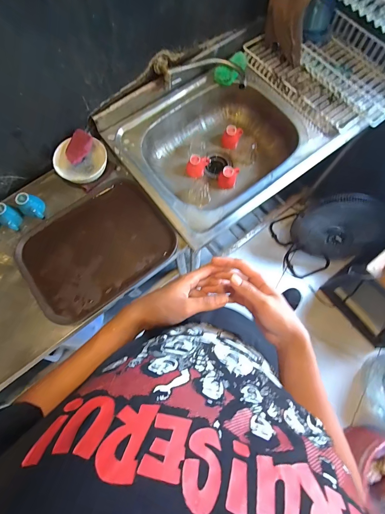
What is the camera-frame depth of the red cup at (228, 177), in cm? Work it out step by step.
Opposite edges: (230, 166), (223, 189)
Real span parallel to the image plane ≈ 8.6 cm
Span in the image = sqrt((230 - 223)^2 + (189 - 166)^2) = 24 px
Focal length ≈ 270 px
Depth = focal length * real span / span in the image = 270 * 8.6 / 24 = 96.8 cm
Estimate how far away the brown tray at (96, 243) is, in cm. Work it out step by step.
Opposite edges: (32, 294), (159, 210)
Real span parallel to the image plane ≈ 42.3 cm
Span in the image = sqrt((159 - 32)^2 + (294 - 210)^2) = 152 px
Depth = focal length * real span / span in the image = 270 * 42.3 / 152 = 75.1 cm
